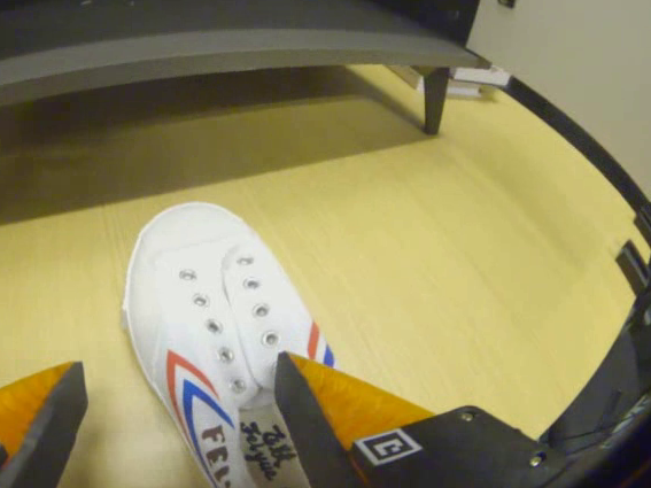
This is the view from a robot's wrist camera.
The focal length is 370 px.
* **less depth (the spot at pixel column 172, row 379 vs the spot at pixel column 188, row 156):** spot at pixel column 172, row 379
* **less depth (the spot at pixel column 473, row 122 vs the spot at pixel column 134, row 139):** spot at pixel column 134, row 139
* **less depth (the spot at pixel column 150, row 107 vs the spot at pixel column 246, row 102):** spot at pixel column 150, row 107
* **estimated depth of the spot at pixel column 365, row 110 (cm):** 41
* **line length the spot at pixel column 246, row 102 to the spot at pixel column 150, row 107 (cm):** 10
